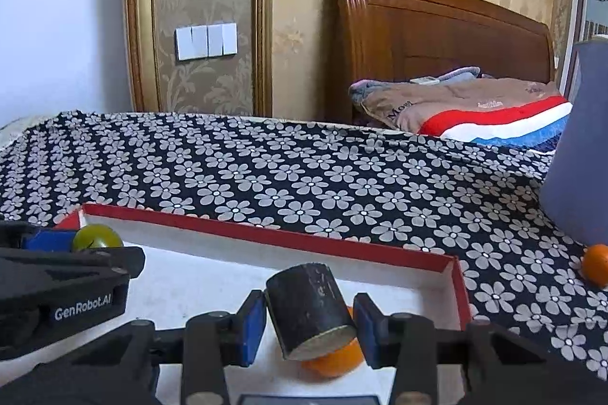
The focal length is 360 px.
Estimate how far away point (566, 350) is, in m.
0.201
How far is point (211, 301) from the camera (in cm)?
24.3
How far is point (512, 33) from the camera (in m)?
1.502
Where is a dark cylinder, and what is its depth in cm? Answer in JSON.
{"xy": [313, 322], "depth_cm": 12.1}
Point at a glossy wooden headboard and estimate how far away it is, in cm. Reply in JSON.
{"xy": [397, 29], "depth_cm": 111.8}
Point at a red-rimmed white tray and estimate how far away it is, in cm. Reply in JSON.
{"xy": [204, 264], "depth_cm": 27.1}
